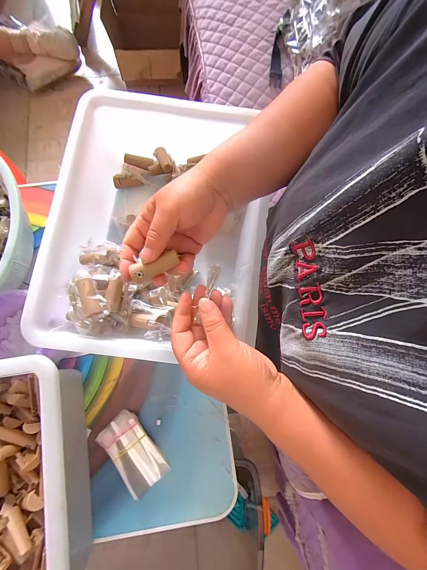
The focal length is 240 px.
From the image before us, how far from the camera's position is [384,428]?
16.4 cm

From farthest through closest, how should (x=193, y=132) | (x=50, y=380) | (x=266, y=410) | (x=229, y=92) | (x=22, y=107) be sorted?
(x=22, y=107)
(x=229, y=92)
(x=193, y=132)
(x=50, y=380)
(x=266, y=410)

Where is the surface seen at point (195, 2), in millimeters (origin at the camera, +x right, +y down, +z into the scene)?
(-49, -766, 641)

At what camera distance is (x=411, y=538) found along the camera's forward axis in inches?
7.57

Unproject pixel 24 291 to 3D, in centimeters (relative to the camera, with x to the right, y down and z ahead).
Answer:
(-26.0, 0.9, 32.4)

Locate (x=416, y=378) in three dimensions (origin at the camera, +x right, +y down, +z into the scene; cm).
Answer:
(13.2, 6.1, 15.3)

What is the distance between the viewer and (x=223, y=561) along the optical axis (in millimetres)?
777

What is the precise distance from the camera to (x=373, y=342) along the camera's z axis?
0.17 meters

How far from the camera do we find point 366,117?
0.17m

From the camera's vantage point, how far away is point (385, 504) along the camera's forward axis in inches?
7.68

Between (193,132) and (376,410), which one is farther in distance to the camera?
(193,132)

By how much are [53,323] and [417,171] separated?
0.40 meters

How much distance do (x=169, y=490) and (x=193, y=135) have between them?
56.1 centimetres

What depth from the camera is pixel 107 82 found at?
3.577 ft

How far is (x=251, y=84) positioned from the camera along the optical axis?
566mm

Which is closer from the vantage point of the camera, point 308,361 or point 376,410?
point 376,410

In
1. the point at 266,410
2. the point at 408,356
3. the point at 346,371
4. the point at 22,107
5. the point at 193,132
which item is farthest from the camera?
the point at 22,107

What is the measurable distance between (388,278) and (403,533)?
0.21 m

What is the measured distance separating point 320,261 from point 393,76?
126 millimetres

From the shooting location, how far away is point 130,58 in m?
0.94

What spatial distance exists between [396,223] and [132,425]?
0.41m

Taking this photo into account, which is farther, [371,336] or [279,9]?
[279,9]

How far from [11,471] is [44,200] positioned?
0.43 meters
